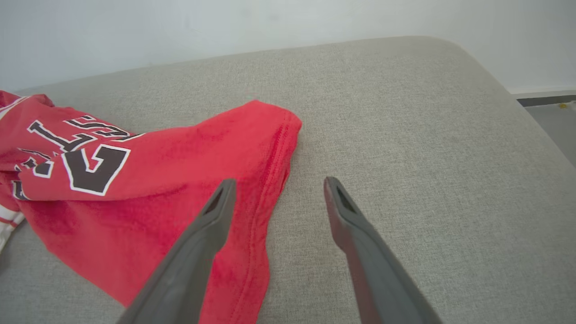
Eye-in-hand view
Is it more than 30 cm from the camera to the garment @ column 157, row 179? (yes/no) No.
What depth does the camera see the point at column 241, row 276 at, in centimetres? About 17.2 cm.
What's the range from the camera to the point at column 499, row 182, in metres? Around 0.203 m.
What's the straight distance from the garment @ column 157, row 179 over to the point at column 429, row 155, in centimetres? My estimate is 25.9 cm.
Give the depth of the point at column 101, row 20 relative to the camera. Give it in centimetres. Around 44.0 cm.
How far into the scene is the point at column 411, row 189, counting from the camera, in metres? 0.203 m from the camera.
